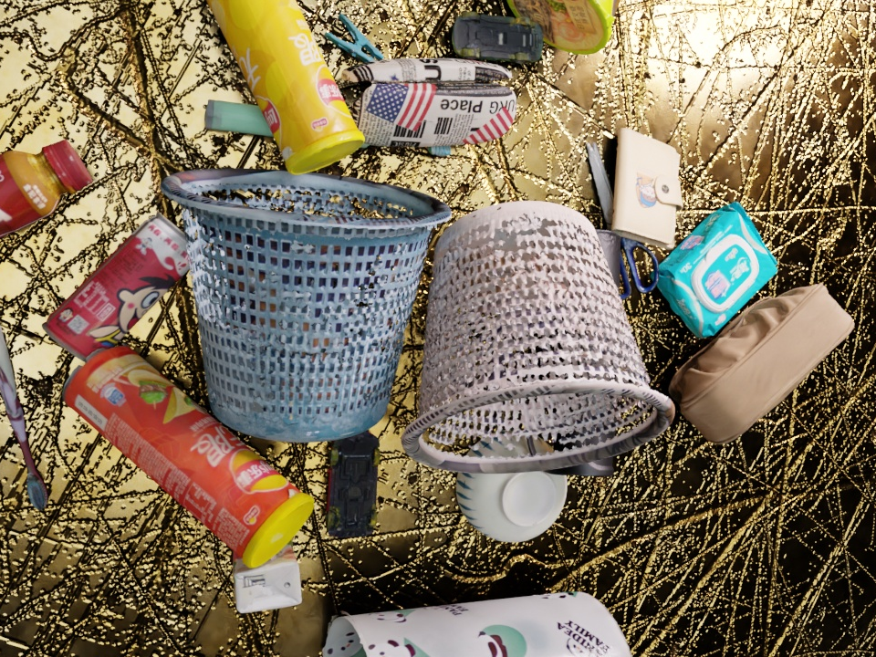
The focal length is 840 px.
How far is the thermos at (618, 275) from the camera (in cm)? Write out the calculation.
Edge pixels: (620, 237), (574, 475)
Actual size across the view ≈ 24.3 cm
Apparent size = √((620 - 574)² + (475 - 237)²) = 242 px
Depth = focal length · actual size / apparent size = 840 · 24.3 / 242 = 84.3 cm
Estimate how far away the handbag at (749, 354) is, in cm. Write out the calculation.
Edge pixels: (689, 422), (830, 294)
Actual size across the view ≈ 20.5 cm
Apparent size = √((830 - 689)² + (422 - 294)²) = 190 px
Depth = focal length · actual size / apparent size = 840 · 20.5 / 190 = 90.6 cm
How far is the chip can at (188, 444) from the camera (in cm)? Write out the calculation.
Edge pixels: (79, 367), (289, 541)
Actual size across the view ≈ 22.5 cm
Apparent size = √((289 - 79)² + (541 - 367)²) = 273 px
Depth = focal length · actual size / apparent size = 840 · 22.5 / 273 = 69.2 cm
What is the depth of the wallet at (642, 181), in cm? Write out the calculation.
Edge pixels: (651, 137), (644, 242)
Actual size across the view ≈ 11.2 cm
Apparent size = √((651 - 644)² + (242 - 137)²) = 105 px
Depth = focal length · actual size / apparent size = 840 · 11.2 / 105 = 89.6 cm
